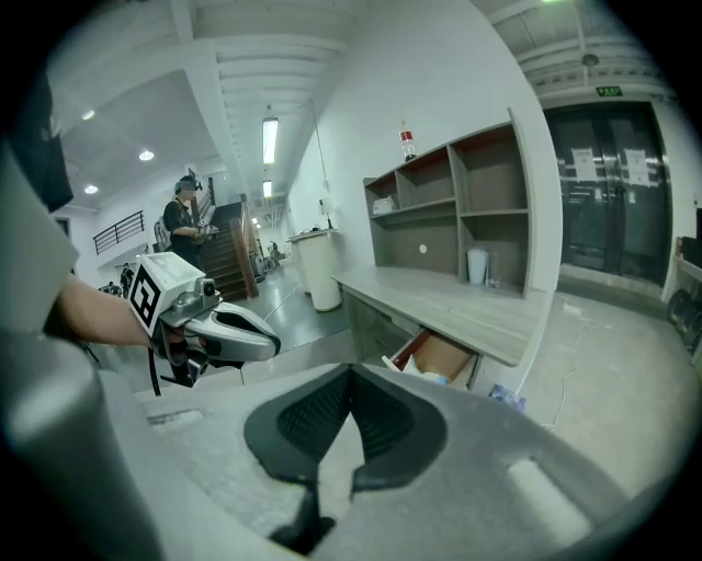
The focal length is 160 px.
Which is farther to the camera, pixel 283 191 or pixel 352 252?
pixel 283 191

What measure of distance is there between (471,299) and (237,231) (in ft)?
9.660

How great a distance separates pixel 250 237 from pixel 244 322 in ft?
14.089

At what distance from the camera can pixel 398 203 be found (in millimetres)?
947

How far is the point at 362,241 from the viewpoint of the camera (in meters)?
1.502

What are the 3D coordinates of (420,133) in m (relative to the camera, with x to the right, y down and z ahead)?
(0.351, -0.771, 0.648)

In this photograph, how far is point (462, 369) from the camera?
38.4cm

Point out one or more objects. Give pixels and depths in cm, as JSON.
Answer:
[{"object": "drawer", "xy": [437, 355], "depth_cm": 46.1}]

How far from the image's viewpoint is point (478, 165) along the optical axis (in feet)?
1.614

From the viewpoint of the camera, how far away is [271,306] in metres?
1.977

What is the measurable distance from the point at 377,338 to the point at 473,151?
1.170 meters

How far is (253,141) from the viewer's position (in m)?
2.100

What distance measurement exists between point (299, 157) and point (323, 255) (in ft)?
7.855

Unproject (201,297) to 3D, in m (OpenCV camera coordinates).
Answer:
(-0.190, 0.019, 0.166)

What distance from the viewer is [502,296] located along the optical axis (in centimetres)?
44.9

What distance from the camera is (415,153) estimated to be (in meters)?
0.682

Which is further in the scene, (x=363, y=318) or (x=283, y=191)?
(x=283, y=191)

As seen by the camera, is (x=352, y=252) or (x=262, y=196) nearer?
(x=352, y=252)
